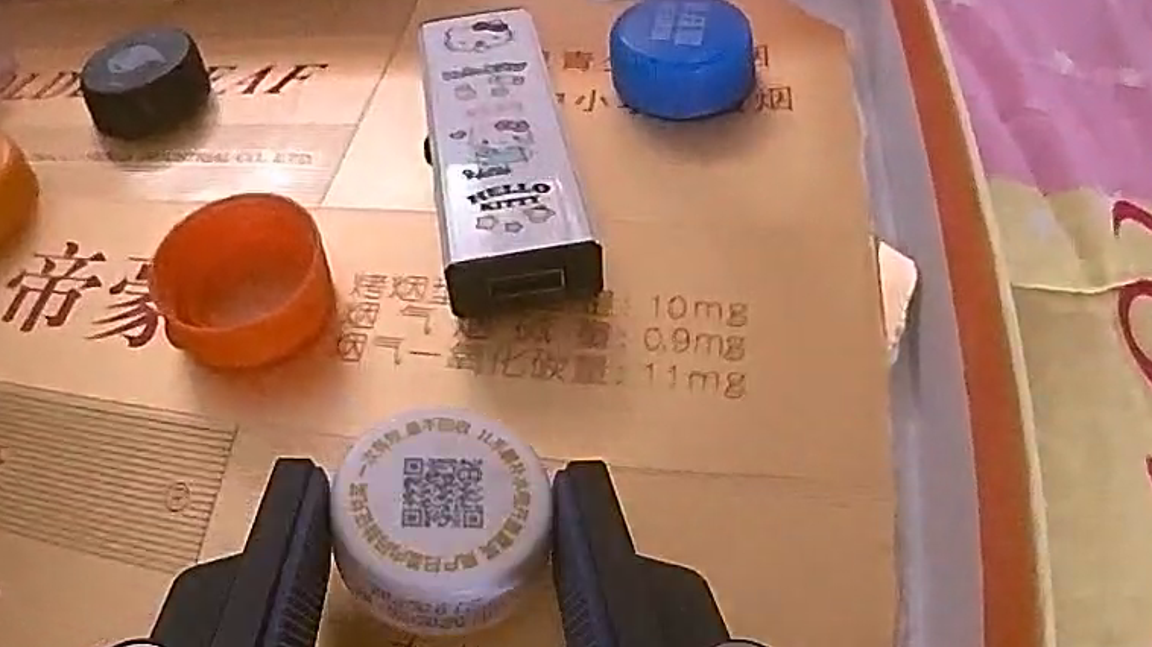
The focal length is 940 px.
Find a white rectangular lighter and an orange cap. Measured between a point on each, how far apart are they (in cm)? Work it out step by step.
White rectangular lighter: pixel (503, 173), depth ≈ 15.7 cm
Orange cap: pixel (240, 269), depth ≈ 15.7 cm
Gap across the image ≈ 4.7 cm
Depth gap = 15.7 − 15.7 = 0.0 cm
Distance = √(gap across the image² + depth gap²) = √(4.7² + 0.0²) = 4.7 cm
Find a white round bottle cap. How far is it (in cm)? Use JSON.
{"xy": [435, 503], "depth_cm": 11.7}
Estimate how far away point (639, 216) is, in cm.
16.5
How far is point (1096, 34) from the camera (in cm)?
19.4
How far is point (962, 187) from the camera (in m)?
0.127
